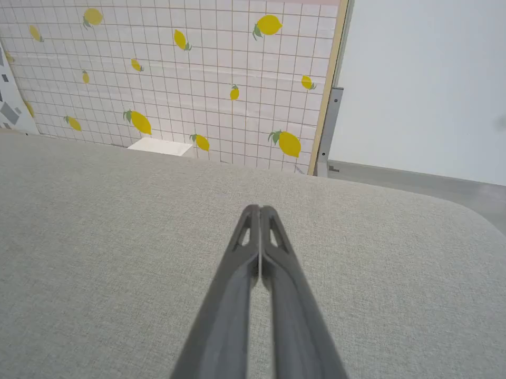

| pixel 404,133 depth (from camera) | 989 mm |
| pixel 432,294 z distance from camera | 263 mm |
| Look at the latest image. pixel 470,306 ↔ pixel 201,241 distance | 286 mm |
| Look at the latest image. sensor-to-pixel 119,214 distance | 324 mm |
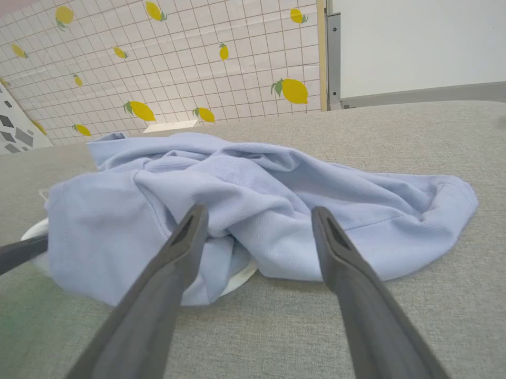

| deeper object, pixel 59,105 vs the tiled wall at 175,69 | Pixel 59,105 |
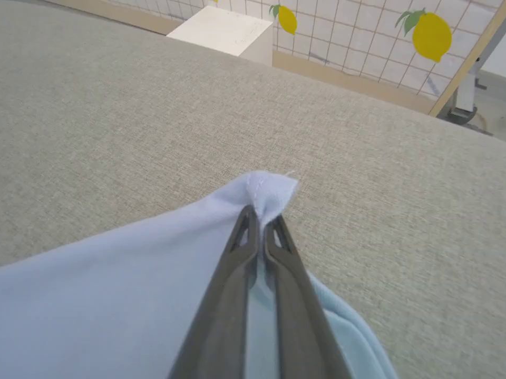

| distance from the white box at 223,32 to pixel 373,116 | 620 mm |
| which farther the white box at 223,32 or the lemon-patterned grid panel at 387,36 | The white box |
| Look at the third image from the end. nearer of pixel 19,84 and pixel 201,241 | Pixel 201,241 |
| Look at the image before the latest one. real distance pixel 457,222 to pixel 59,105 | 1348 mm |
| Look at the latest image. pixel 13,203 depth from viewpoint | 158 mm |
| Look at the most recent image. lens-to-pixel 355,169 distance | 174 mm |
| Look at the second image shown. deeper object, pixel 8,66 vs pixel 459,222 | Pixel 8,66 |
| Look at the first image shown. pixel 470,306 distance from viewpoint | 256 mm |
